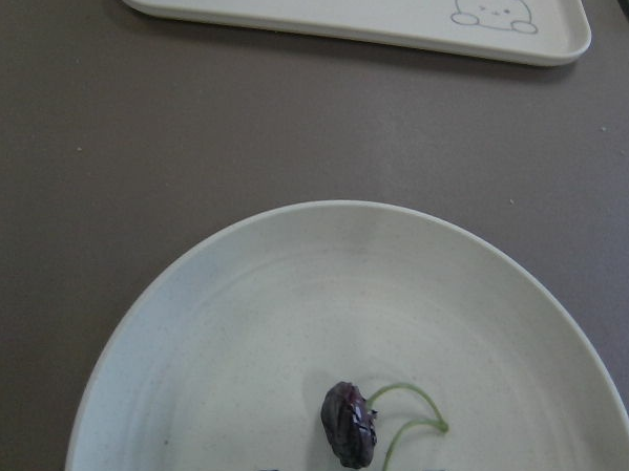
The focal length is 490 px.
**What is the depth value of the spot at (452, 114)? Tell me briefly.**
The spot at (452, 114) has a depth from the camera of 286 mm.

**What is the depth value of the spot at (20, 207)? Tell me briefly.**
The spot at (20, 207) has a depth from the camera of 229 mm.

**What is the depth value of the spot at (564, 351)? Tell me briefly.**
The spot at (564, 351) has a depth from the camera of 197 mm.

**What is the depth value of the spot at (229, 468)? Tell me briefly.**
The spot at (229, 468) has a depth from the camera of 183 mm.

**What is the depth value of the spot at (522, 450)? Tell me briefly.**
The spot at (522, 450) has a depth from the camera of 194 mm.

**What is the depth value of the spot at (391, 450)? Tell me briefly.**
The spot at (391, 450) has a depth from the camera of 191 mm.

